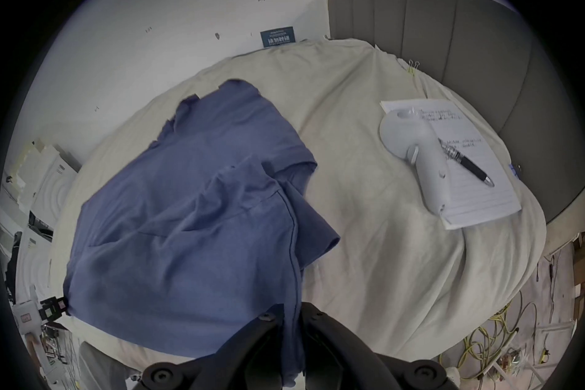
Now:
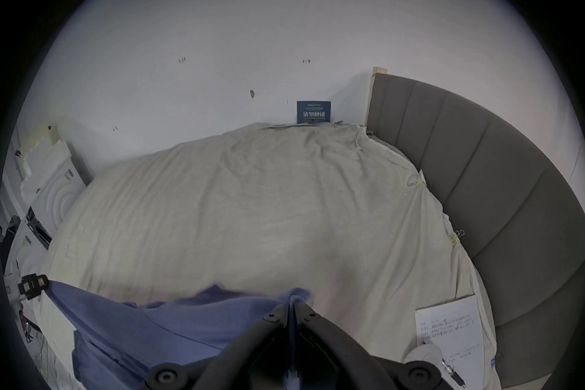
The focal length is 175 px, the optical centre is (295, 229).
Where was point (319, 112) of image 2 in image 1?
[283, 36]
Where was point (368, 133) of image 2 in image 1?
[329, 38]
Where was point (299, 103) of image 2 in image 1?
[262, 33]
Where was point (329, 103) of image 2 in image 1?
[291, 28]
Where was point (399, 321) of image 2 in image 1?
[363, 106]
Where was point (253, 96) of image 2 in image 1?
[218, 38]
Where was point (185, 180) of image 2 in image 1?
[165, 103]
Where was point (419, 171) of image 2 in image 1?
[375, 46]
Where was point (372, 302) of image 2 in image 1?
[327, 95]
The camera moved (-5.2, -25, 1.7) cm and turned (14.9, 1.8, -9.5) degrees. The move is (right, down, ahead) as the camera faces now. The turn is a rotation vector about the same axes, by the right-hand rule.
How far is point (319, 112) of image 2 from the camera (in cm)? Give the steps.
In image 1: (283, 36)
Lens distortion: too large to triangulate
Estimated depth ~ 78.3 cm
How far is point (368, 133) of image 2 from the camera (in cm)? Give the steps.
In image 1: (329, 38)
Lens distortion: too large to triangulate
Estimated depth ~ 63.2 cm
